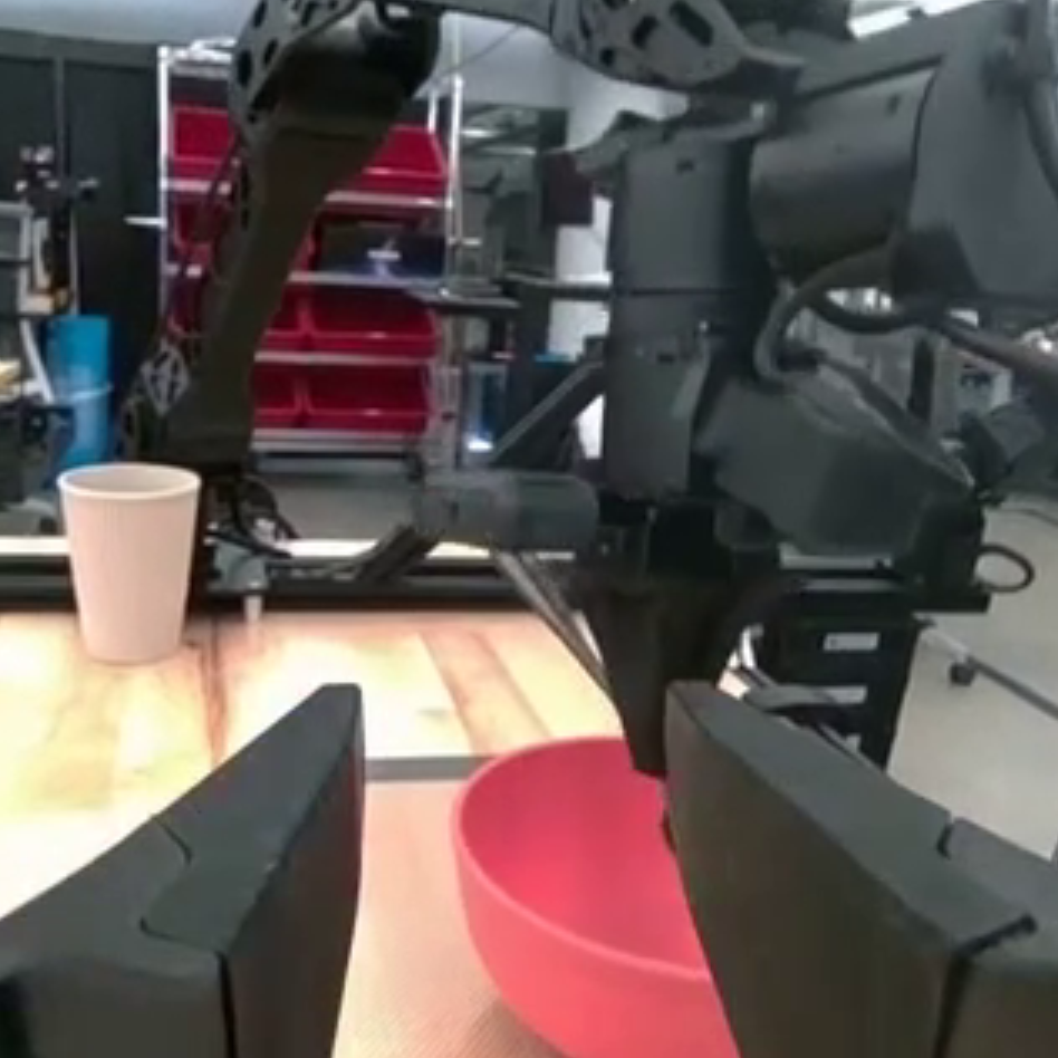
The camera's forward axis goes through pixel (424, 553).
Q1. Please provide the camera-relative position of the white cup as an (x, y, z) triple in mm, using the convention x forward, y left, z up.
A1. (632, 170, -4)

